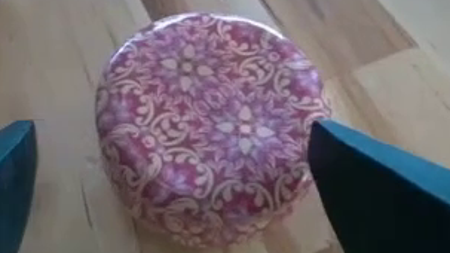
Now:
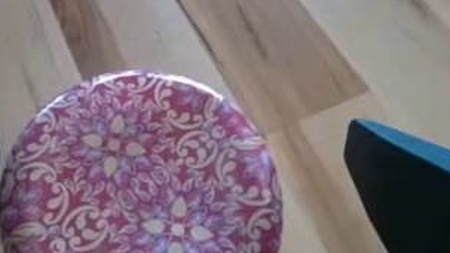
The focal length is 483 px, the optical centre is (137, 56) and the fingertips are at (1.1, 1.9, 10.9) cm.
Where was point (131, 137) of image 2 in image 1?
[201, 61]
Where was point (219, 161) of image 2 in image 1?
[275, 78]
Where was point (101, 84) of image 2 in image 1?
[172, 23]
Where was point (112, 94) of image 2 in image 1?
[182, 29]
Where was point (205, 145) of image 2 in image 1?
[263, 66]
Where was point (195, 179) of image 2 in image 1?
[257, 92]
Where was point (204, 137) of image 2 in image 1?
[261, 61]
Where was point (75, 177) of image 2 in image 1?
[157, 91]
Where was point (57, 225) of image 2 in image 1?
[146, 126]
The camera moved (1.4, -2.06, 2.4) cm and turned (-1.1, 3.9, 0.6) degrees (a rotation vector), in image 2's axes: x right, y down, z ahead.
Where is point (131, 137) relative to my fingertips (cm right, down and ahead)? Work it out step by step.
Match in image 1: (201, 61)
Lens distortion: small
Without the rotation = (201, 61) rotated by (1.1, -3.9, -0.6) degrees = (168, 51)
Disparity in y = 51 - 137 = -86 px
Pixels from centre = 51 - 56 = -5 px
Depth = (focal length × move down - pixels from centre × move ahead) / disparity = (483 × (-2.06) - (-5) × 2.4) / (-86) = (-994.98 - (-12)) / (-86) = -982.98 / (-86) = 11.4 cm
Right of the camera = (x - centre x) × depth / focal length = (131 - 137) × 11.4 / 483 = -0.1 cm
Down from the camera = (y - centre y) × depth / focal length = (137 - 56) × 11.4 / 483 = 1.9 cm
From the fingertips = (right, down, depth) - fingertips = (-0.1, 1.9, 11.4) - (1.1, 1.9, 10.9) = (-1.2, 0.0, 0.5) cm
If I closed now, would that point be between the fingertips? yes
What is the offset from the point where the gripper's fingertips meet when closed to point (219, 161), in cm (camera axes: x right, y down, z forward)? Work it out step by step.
Match in image 1: (275, 78)
Lens distortion: small
Without the rotation = (275, 78) rotated by (1.1, -3.9, -0.6) degrees = (240, 67)
Disparity in y = 67 - 161 = -94 px
Pixels from centre = 67 - 56 = 11 px
Depth = (focal length × move down - pixels from centre × move ahead) / disparity = (483 × (-2.06) - 11 × 2.4) / (-94) = (-994.98 - 26.4) / (-94) = -1021.38 / (-94) = 10.9 cm
Right of the camera = (x - centre x) × depth / focal length = (219 - 137) × 10.9 / 483 = 1.9 cm
Down from the camera = (y - centre y) × depth / focal length = (161 - 56) × 10.9 / 483 = 2.4 cm
From the fingertips = (right, down, depth) - fingertips = (1.9, 2.4, 10.9) - (1.1, 1.9, 10.9) = (0.8, 0.5, 0.0) cm
If I closed now, would that point be between the fingertips? yes
